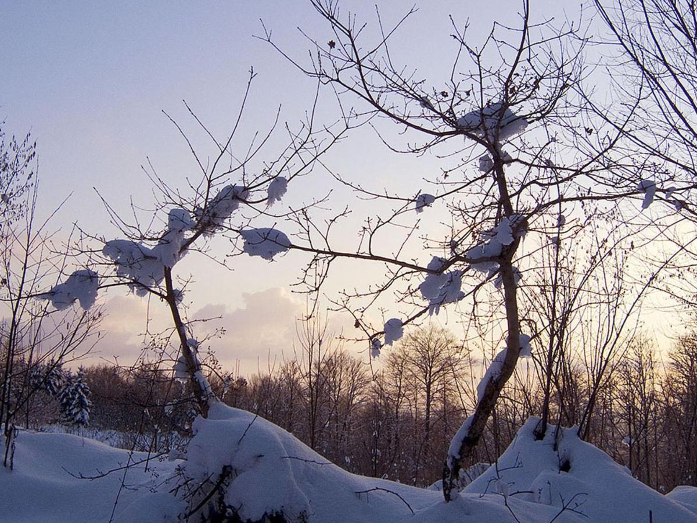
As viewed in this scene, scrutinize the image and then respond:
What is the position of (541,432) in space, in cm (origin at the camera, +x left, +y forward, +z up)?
(-181, 518, -160)

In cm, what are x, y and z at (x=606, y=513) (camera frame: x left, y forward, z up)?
(-186, 398, -182)

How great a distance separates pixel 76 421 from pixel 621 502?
39258 mm

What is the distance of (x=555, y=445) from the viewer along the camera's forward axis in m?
4.99

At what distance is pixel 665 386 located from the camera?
46.5ft

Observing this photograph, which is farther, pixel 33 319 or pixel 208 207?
pixel 33 319

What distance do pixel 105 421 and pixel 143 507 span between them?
4115 centimetres

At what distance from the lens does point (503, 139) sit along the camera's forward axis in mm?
4180

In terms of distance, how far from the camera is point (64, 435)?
6.46 metres

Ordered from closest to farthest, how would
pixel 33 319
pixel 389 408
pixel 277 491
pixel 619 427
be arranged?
pixel 277 491 → pixel 33 319 → pixel 619 427 → pixel 389 408

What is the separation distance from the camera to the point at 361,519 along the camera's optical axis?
11.9 feet

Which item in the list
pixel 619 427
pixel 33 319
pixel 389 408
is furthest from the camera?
pixel 389 408

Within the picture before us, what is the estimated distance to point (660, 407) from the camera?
47.5ft

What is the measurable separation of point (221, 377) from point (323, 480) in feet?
4.25

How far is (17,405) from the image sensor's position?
616cm

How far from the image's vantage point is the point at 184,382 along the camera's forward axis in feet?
15.8

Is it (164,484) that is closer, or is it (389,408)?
(164,484)

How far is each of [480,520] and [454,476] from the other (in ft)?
1.01

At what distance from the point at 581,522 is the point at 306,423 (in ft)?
53.6

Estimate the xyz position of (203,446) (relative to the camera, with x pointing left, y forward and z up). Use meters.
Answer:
(1.00, 3.79, -1.27)

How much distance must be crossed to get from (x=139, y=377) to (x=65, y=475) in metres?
1.97

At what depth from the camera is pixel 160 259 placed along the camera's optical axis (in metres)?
4.53
